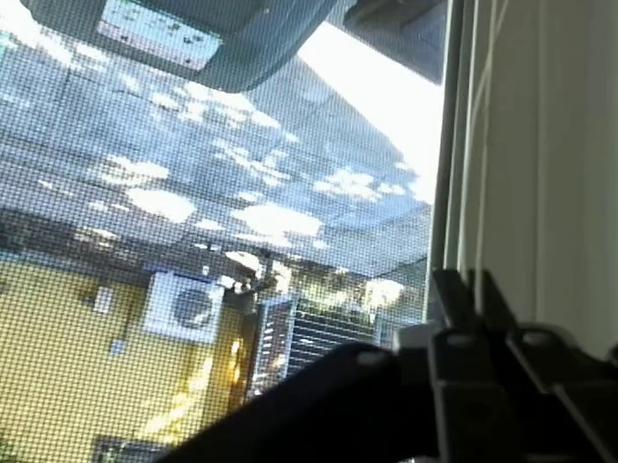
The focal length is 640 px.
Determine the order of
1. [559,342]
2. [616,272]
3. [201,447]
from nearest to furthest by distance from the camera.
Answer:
[201,447]
[559,342]
[616,272]

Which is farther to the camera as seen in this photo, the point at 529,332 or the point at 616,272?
the point at 616,272

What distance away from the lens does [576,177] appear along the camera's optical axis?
0.833ft

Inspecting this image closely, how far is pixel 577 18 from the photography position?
0.929 ft

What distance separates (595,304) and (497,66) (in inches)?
4.14

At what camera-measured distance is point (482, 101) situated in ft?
0.836

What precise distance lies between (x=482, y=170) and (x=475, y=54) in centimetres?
5.3

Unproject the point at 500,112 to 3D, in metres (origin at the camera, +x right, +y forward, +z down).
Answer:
(0.078, 0.259, -0.049)

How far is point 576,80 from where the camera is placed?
0.888 feet

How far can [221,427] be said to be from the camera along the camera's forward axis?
0.336ft

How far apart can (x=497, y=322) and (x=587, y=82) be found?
176mm

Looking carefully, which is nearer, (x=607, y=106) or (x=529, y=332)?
(x=529, y=332)

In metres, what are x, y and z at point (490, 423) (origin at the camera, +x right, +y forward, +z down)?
(0.027, 0.094, 0.028)

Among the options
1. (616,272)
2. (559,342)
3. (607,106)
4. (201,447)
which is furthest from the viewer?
(607,106)

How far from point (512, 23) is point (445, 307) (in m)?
0.179

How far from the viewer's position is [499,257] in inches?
9.34

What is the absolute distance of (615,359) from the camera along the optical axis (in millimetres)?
118

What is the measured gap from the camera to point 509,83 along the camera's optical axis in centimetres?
26.5

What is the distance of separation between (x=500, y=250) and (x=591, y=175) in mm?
53

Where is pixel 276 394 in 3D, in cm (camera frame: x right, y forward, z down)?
(-0.5, 11.0, 2.8)

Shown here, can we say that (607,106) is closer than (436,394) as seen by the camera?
No

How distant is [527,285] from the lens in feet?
0.781

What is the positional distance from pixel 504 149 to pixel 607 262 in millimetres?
59
